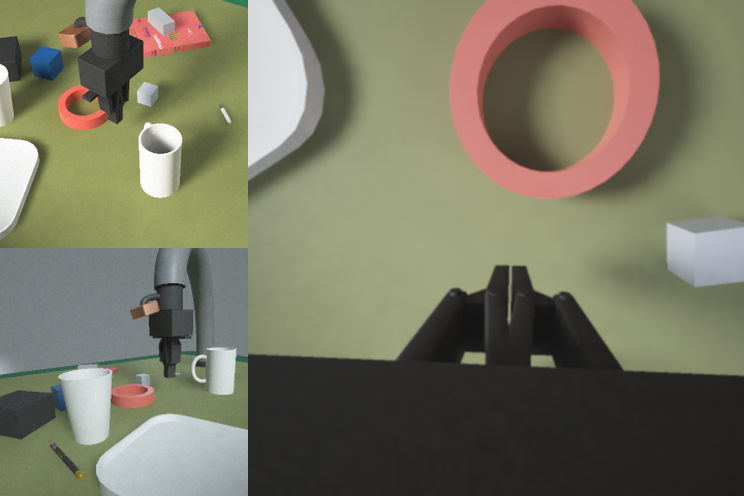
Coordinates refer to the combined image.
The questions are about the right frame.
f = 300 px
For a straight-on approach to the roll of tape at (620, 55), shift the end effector 5.3 cm to the right and 11.2 cm up.
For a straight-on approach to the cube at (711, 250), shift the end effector 10.7 cm to the right and 1.6 cm up.
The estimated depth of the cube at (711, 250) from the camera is 15.9 cm.
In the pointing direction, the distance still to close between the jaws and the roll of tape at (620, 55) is 2.8 cm.
